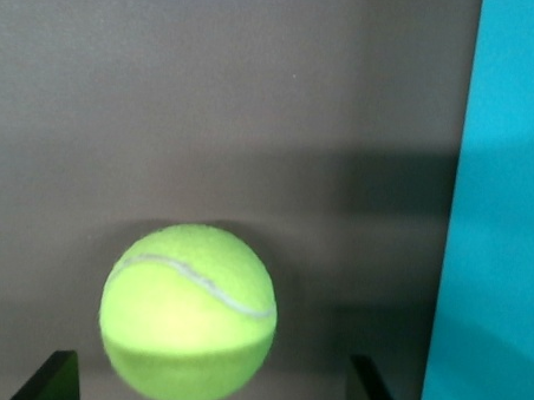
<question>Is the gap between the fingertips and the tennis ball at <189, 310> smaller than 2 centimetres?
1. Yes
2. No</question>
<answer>2</answer>
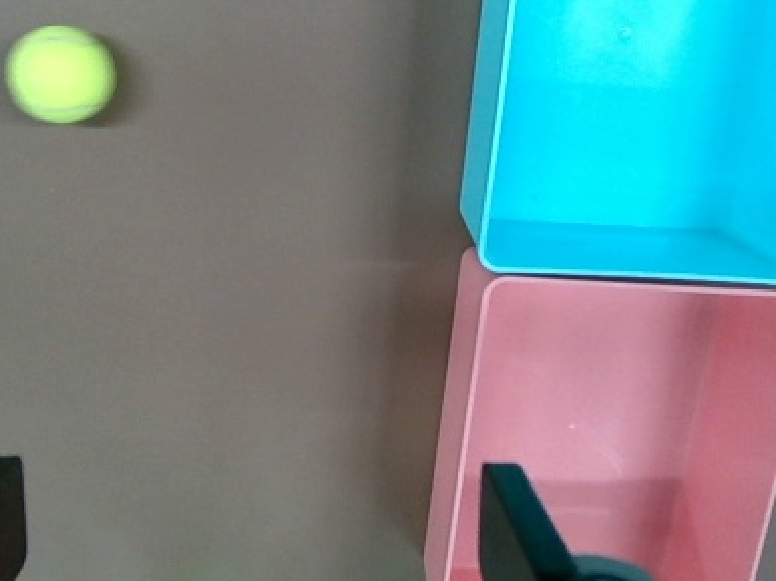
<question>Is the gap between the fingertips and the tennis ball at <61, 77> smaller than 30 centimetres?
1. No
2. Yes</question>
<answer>1</answer>
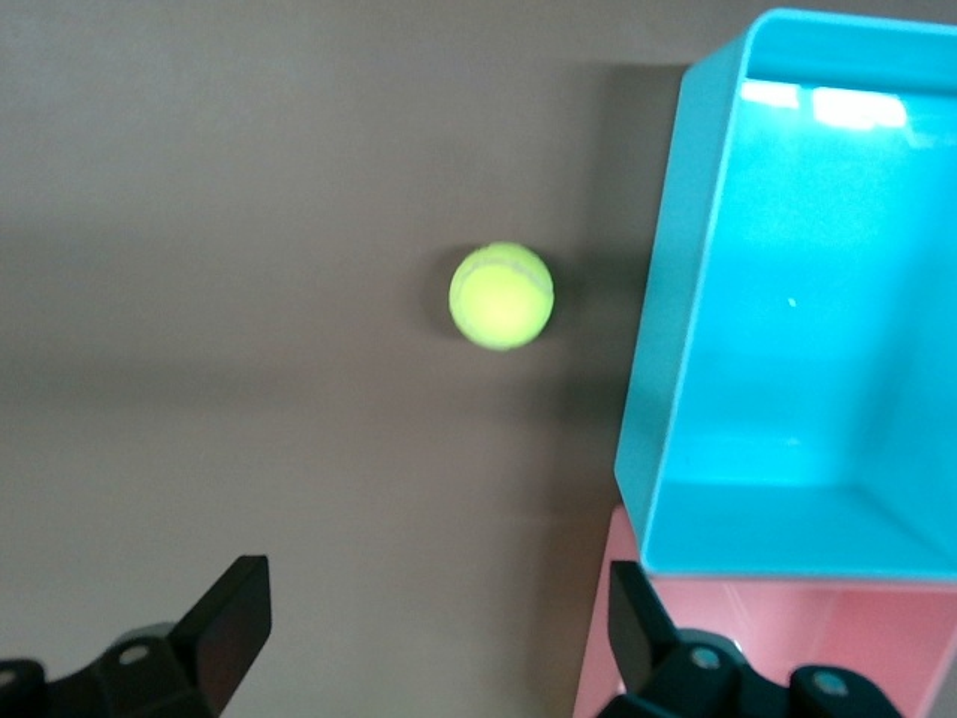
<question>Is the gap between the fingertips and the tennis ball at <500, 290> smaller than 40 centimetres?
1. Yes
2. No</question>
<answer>1</answer>
